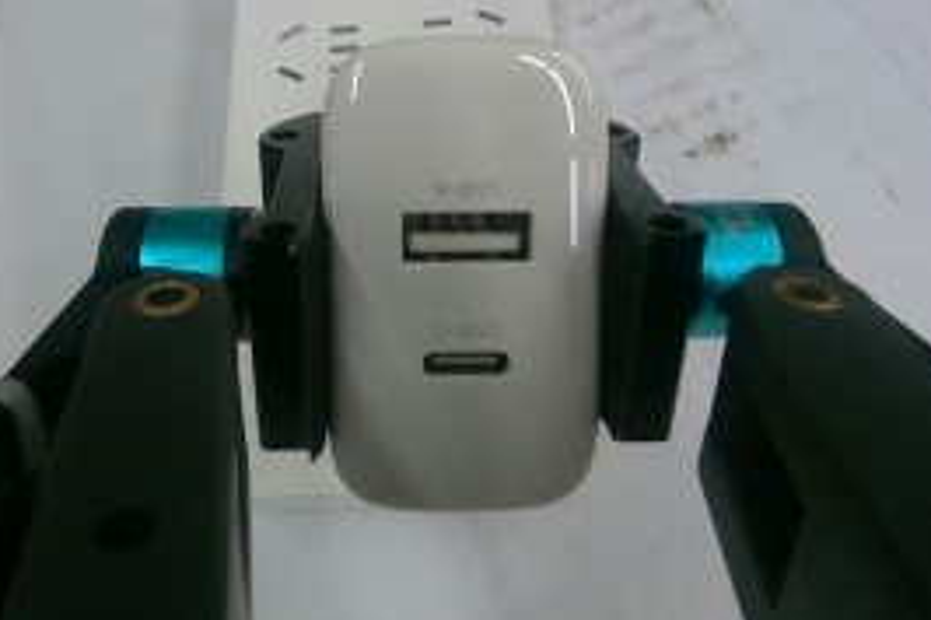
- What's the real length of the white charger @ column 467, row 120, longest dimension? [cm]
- Maybe 5.9 cm.
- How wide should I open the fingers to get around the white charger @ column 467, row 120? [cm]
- I'd put it at 3.2 cm.
